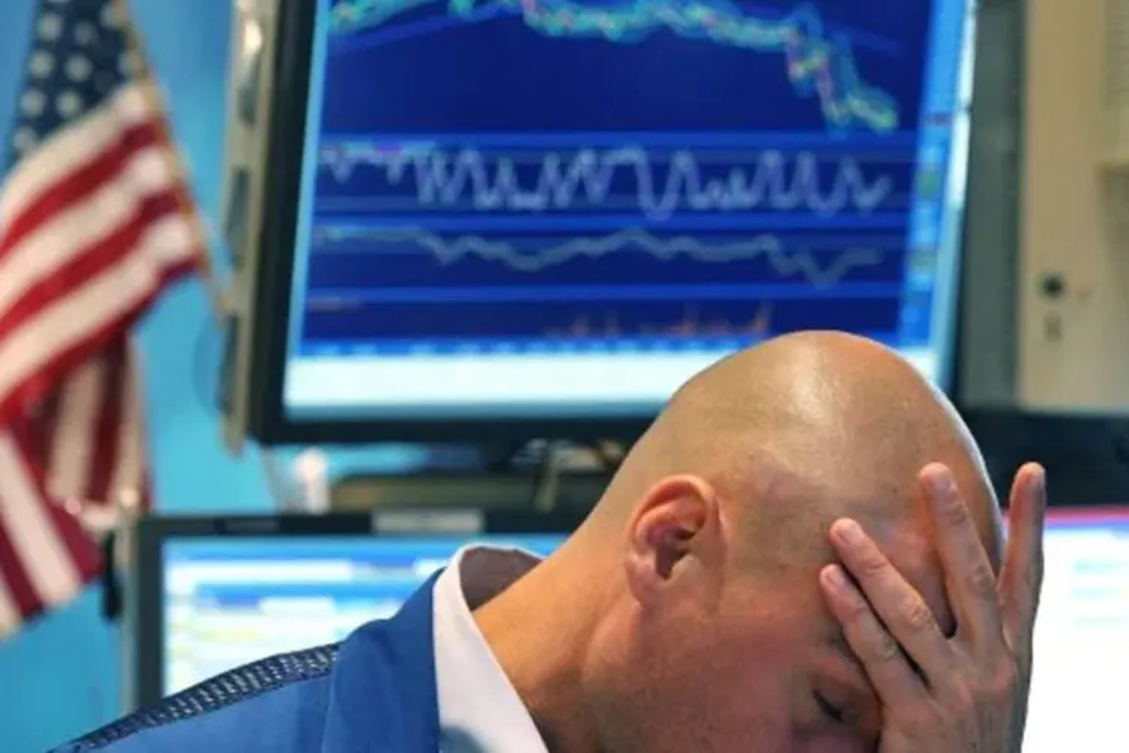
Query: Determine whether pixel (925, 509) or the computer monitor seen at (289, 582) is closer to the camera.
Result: pixel (925, 509)
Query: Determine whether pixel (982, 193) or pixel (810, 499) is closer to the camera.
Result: pixel (810, 499)
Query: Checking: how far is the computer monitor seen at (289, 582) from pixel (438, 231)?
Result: 25 centimeters
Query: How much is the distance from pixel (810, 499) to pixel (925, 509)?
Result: 5 centimeters
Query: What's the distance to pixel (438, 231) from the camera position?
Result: 186 centimeters
